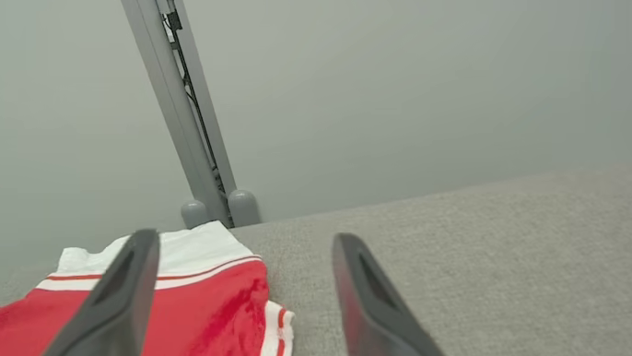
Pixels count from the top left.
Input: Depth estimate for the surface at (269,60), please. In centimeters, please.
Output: Roughly 55 cm
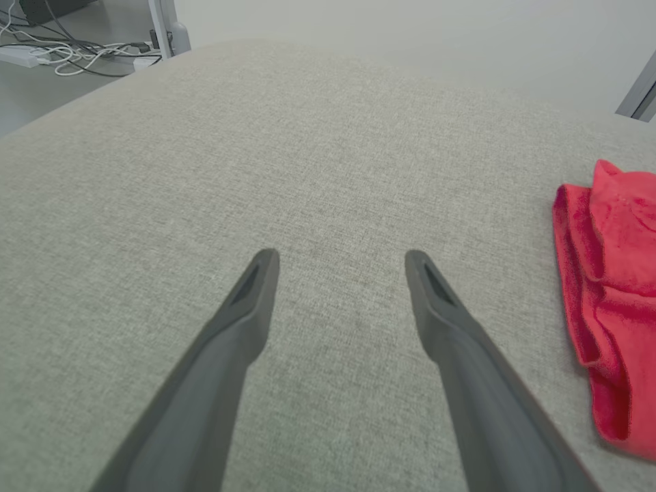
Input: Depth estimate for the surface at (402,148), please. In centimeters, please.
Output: Roughly 23 cm
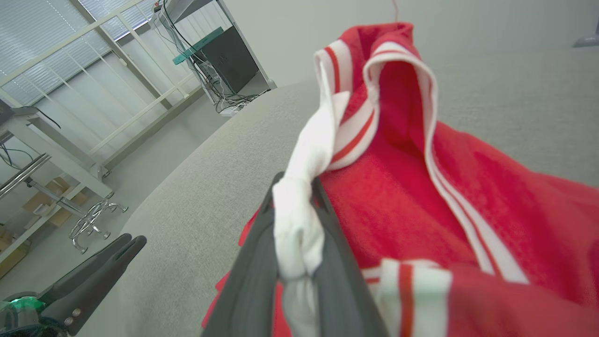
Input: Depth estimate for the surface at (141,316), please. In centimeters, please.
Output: Roughly 22 cm
